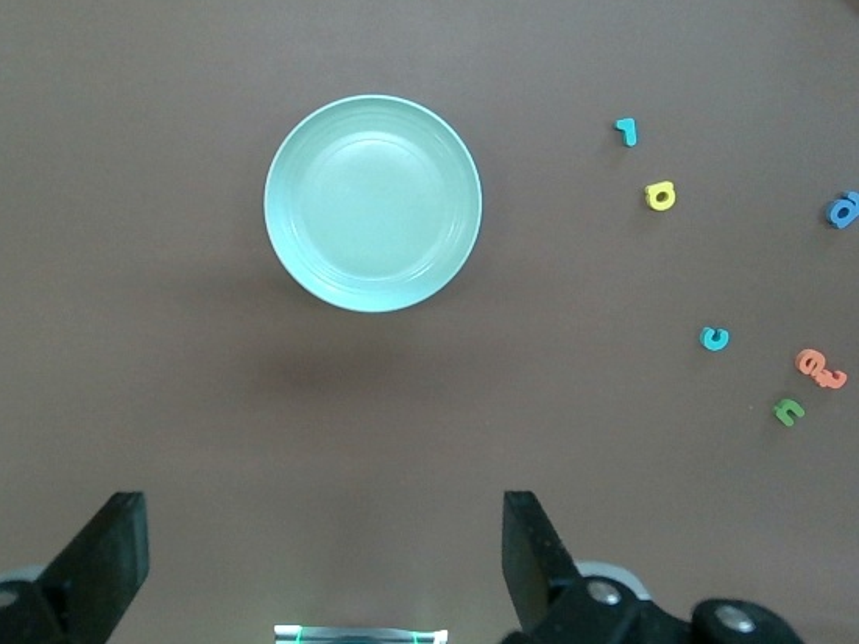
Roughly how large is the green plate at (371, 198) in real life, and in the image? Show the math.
Real span ≈ 19.6 cm
Edge pixels: (372, 95), (372, 311)
Span in the image = 311 − 95 = 216 px
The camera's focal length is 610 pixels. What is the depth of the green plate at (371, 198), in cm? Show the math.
Depth = focal length × real span / span in the image = 610 × 19.6 / 216 = 55.4 cm
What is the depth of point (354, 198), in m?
0.568
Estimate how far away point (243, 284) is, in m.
0.588
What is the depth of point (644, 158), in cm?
56.3
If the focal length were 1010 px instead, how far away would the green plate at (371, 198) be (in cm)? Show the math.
Depth = focal length × real span / span in the image = 1010 × 19.6 / 216 = 91.6 cm
